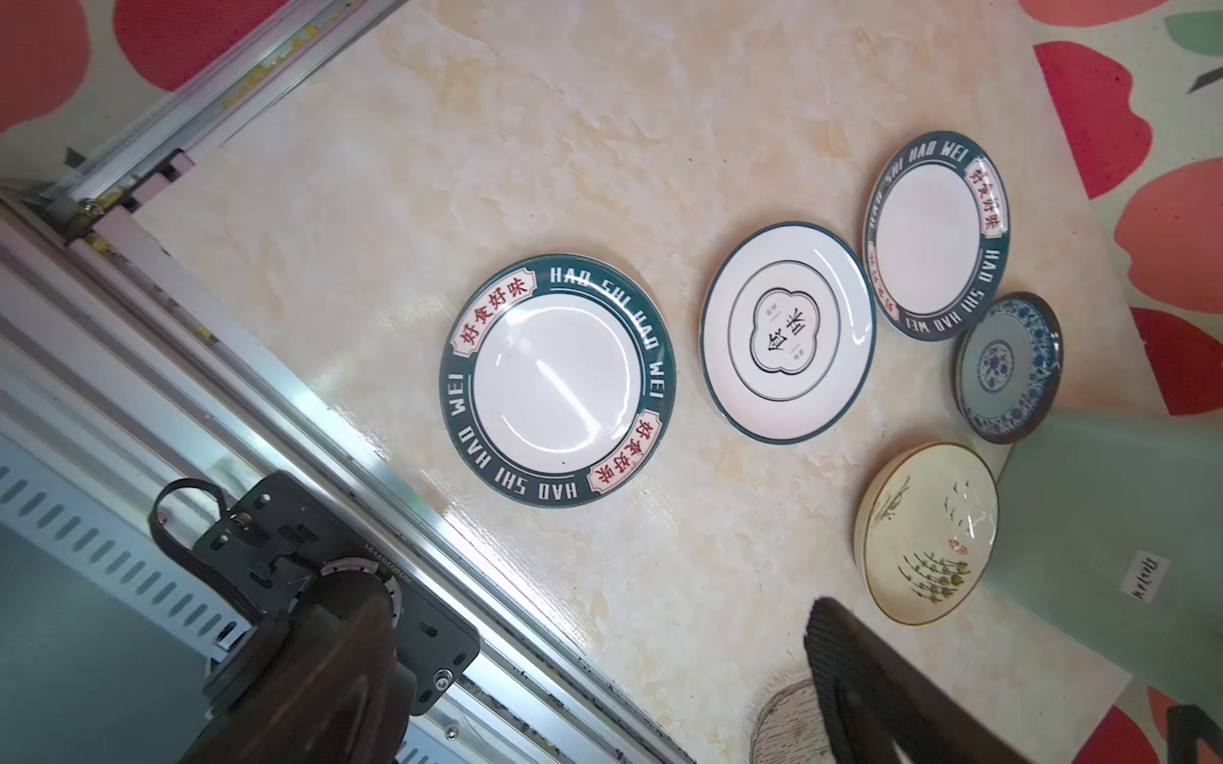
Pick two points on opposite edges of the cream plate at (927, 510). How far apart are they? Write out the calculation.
Physical size ~ 17.3 cm
Edge pixels: (925, 445), (925, 622)
Size in the image = 622 - 445 = 177 px
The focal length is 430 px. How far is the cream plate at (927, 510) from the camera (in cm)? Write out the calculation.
Depth = focal length * physical size / size in the image = 430 * 17.3 / 177 = 42.0 cm
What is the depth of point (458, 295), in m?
0.32
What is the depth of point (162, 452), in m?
0.28
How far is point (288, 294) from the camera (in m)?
0.29
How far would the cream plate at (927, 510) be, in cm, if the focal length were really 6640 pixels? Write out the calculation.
Depth = focal length * physical size / size in the image = 6640 * 17.3 / 177 = 649.0 cm
